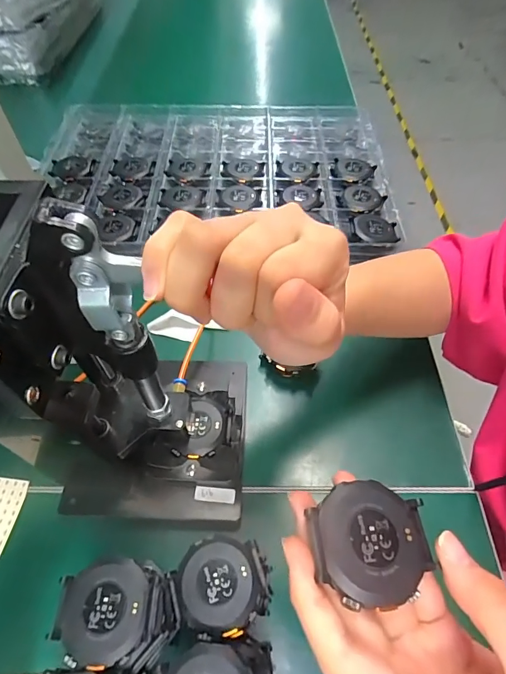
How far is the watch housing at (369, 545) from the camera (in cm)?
16.9
